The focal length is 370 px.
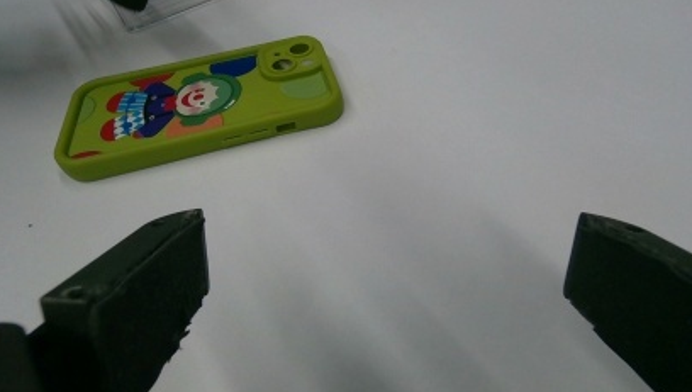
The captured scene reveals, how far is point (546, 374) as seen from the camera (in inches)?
4.80

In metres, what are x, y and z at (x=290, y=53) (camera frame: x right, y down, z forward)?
(-0.034, -0.088, 0.228)

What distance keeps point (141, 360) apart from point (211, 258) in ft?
0.32

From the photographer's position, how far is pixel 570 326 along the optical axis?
0.13 meters

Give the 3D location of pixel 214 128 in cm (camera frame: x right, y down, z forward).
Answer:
(-6.9, -3.5, 19.3)

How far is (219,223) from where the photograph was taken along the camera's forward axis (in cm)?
17.1

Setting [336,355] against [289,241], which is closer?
[336,355]

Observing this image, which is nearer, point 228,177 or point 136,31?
point 228,177

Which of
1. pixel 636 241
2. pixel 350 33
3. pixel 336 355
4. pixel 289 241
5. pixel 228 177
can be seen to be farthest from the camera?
pixel 350 33

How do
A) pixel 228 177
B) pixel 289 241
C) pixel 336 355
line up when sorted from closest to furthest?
1. pixel 336 355
2. pixel 289 241
3. pixel 228 177

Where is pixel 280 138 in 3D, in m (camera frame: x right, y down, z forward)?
(-0.035, -0.031, 0.201)

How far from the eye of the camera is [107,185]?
0.624 feet

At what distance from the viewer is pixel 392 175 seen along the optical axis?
0.18m

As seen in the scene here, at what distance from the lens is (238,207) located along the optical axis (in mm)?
175

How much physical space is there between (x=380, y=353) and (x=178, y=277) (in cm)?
8.1

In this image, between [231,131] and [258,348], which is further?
[231,131]

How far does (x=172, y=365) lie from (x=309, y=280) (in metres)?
0.06

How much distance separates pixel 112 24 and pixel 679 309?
1.213ft

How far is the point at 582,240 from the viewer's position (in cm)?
7.8

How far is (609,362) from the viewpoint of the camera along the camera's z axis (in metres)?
0.12

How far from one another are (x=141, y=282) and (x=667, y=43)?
303mm

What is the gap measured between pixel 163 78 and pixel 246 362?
0.18 meters

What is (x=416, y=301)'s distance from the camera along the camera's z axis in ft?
0.46
